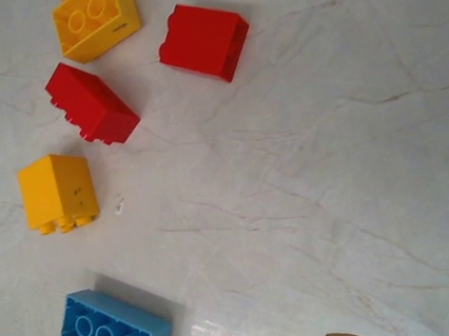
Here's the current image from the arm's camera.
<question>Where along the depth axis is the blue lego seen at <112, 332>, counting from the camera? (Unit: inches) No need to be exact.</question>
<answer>About 9 in</answer>
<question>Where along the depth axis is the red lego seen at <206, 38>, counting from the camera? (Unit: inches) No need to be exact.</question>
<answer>About 8 in</answer>
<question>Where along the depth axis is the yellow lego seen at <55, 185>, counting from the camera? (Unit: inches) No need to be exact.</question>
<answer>About 10 in</answer>
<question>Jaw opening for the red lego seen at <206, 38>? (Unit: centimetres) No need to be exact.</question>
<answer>About 4 cm</answer>
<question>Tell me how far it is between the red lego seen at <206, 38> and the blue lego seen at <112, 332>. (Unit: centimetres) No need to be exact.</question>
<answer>About 17 cm</answer>
